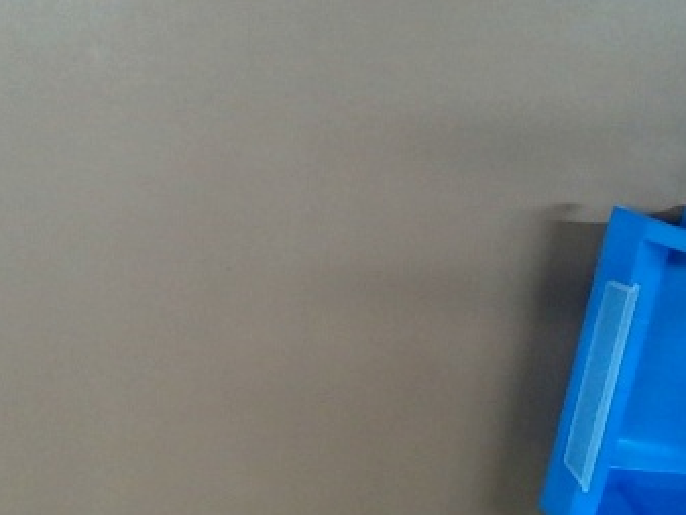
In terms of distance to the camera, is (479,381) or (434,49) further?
(479,381)

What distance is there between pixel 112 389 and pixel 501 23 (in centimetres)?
38.7

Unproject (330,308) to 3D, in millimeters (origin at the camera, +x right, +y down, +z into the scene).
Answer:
(-10, 38, 591)

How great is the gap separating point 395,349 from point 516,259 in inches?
4.37

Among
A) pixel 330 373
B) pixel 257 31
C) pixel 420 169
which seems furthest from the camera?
pixel 330 373

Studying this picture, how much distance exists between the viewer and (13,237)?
1.829 feet

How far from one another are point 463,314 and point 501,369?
0.184 feet

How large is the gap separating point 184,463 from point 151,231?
19.1cm

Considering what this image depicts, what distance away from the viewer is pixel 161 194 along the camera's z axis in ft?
1.830

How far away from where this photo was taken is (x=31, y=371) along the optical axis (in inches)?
23.09

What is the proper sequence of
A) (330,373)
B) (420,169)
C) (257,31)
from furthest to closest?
(330,373), (420,169), (257,31)

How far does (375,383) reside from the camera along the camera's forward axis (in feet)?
2.003

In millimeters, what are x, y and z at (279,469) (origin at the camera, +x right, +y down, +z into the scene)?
(-51, 170, 625)

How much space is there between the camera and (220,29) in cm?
53.1

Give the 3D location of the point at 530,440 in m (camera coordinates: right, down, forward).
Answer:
(0.149, 0.147, 0.634)

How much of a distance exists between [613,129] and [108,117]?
352 millimetres

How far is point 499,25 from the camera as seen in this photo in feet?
1.788

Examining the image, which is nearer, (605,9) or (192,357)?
(605,9)

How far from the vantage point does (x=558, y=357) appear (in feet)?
2.020

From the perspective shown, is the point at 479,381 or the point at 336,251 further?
the point at 479,381

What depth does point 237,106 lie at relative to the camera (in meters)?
0.546

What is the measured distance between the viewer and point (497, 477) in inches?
25.25

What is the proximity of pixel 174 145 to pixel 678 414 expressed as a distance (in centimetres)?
44.4
